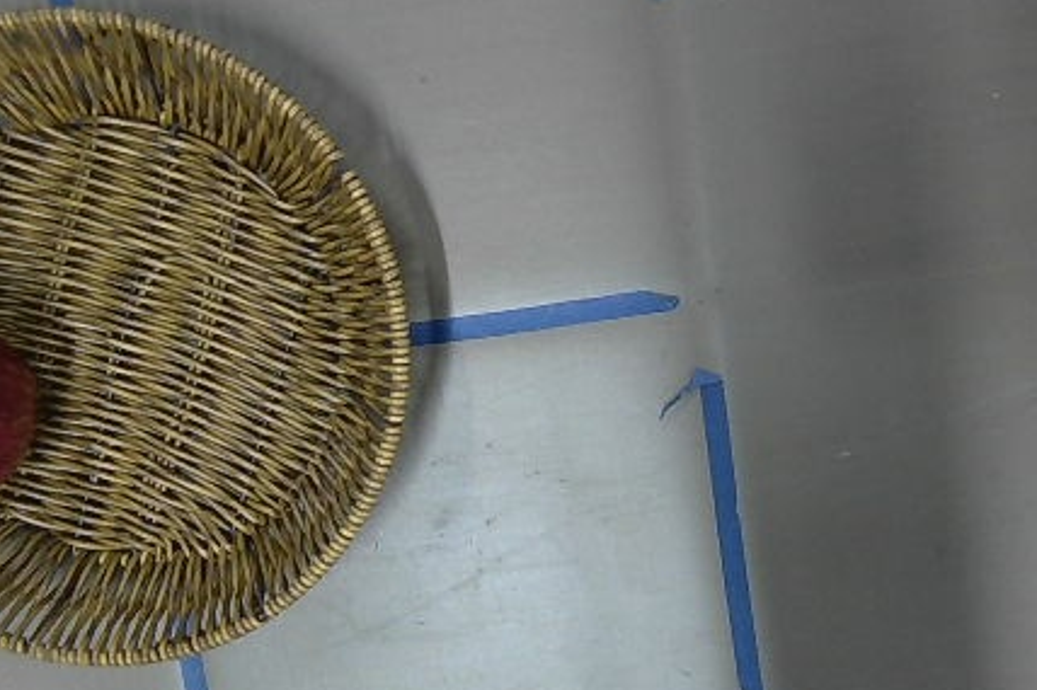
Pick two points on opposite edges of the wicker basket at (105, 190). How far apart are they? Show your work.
True size ≈ 24.6 cm
Edge pixels: (145, 22), (145, 662)
Size in the image = 662 - 22 = 640 px
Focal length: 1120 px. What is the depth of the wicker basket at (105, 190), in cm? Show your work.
Depth = focal length * true size / size in the image = 1120 * 24.6 / 640 = 43.0 cm
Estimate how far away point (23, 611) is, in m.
0.453
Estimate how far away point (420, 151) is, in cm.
45.3
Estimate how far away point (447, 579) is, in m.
0.473
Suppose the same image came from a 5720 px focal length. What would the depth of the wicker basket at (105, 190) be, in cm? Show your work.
Depth = focal length * true size / size in the image = 5720 * 24.6 / 640 = 219.9 cm
